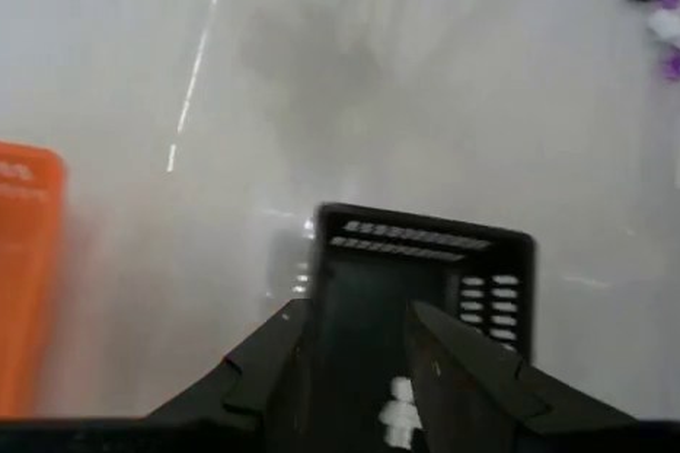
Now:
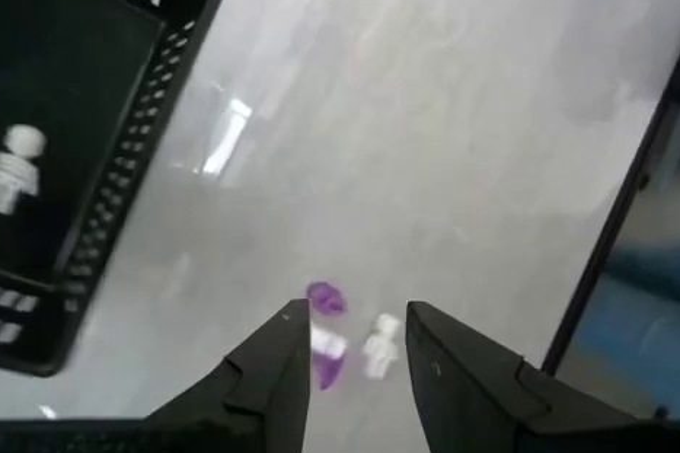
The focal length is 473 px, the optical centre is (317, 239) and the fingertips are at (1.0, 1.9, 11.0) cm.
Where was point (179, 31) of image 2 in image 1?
[492, 280]
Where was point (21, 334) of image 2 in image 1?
out of view
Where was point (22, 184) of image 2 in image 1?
[412, 423]
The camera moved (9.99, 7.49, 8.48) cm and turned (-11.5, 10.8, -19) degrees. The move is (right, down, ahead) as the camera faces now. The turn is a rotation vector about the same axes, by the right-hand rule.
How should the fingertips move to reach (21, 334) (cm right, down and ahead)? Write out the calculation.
Match in image 1: out of view, so can't triangulate
Estimated depth ≈ 16.5 cm
Right of the camera = (x - centre x) * depth / focal length = (21 - 317) * 16.5 / 473 = -10.3 cm
Down from the camera = (y - centre y) * depth / focal length = (334 - 239) * 16.5 / 473 = 3.3 cm
Offset = (right, down, depth) - fingertips = (-10.3, 3.3, 16.5) - (1.0, 1.9, 11.0) = (-11.3, 1.4, 5.5) cm
Is that point where the fingertips would close? no
